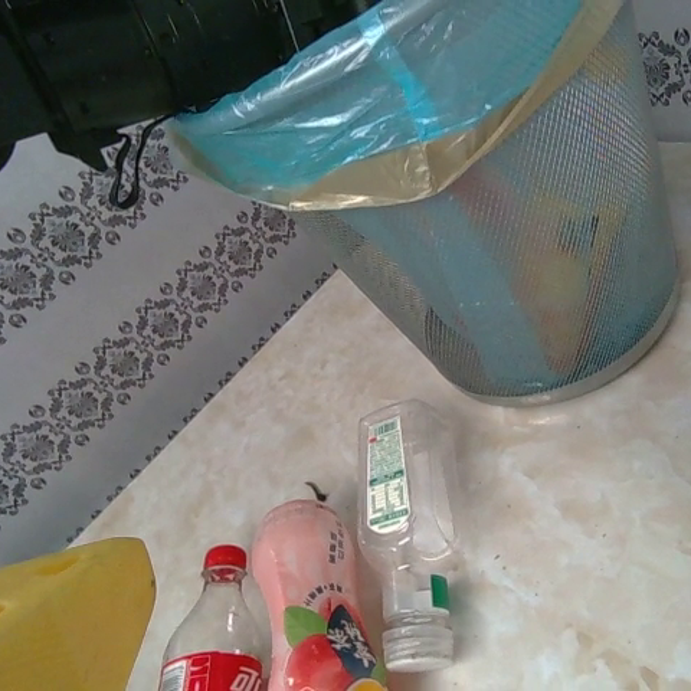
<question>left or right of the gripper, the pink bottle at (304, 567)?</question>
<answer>left</answer>
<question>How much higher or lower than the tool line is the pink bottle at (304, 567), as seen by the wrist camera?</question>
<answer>20.0 cm down</answer>
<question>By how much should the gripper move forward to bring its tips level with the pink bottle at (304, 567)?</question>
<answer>18.8 cm</answer>
